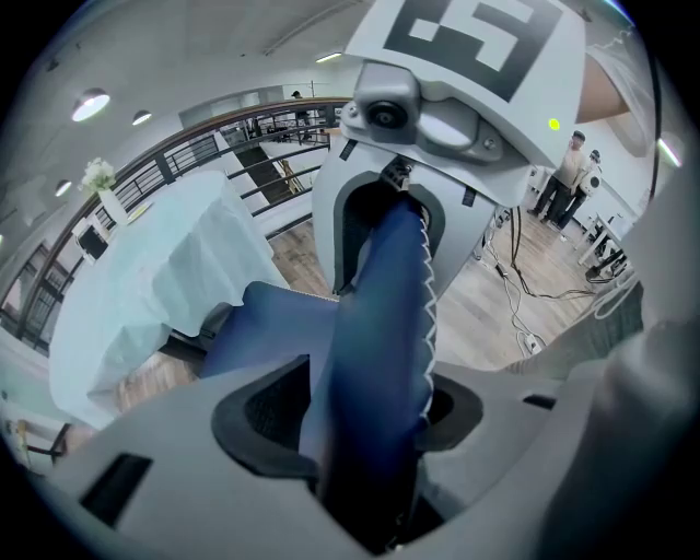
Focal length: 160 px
Is the point at (203, 230) nearer the camera than the point at (407, 219), or is it the reverse?
the point at (407, 219)
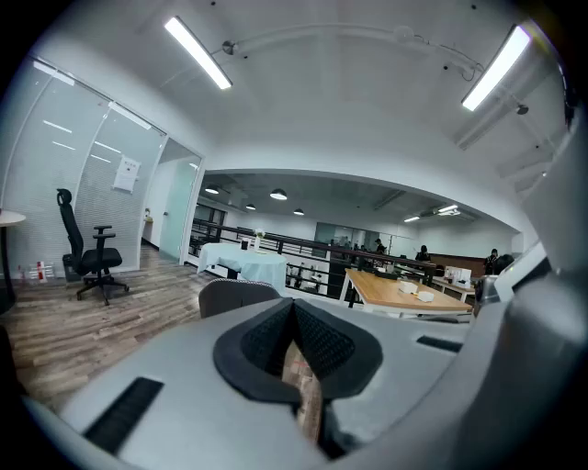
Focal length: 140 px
Is the point at (274, 119) nearer the camera than the point at (388, 134), or is it the reverse?
the point at (388, 134)
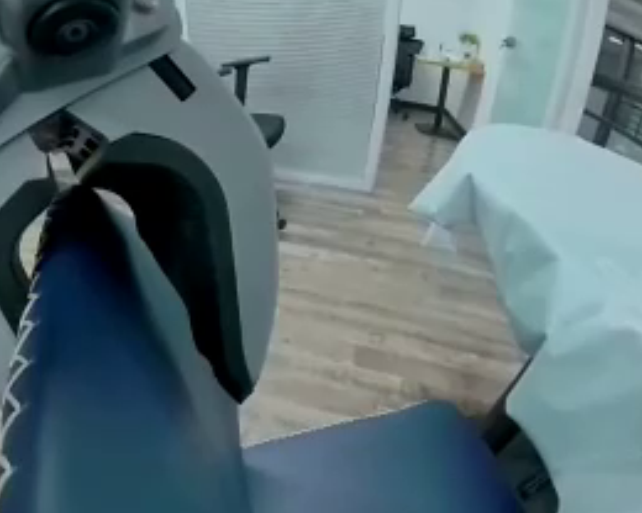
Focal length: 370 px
Is the point at (223, 38) nearer the camera than the point at (490, 371), or is it the reverse?
the point at (490, 371)
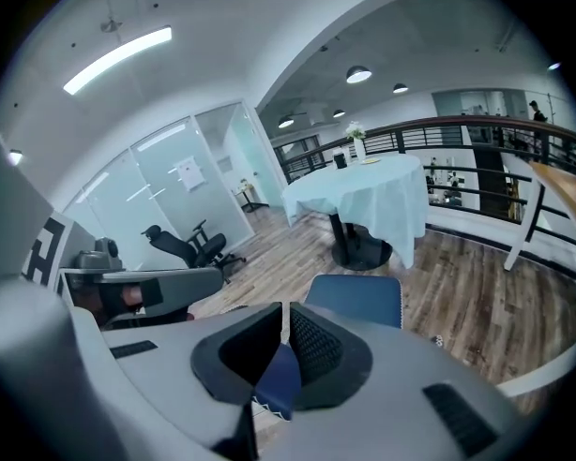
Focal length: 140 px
Is the point at (315, 104) nearer the camera than the point at (161, 222), or is it the reverse?
the point at (161, 222)
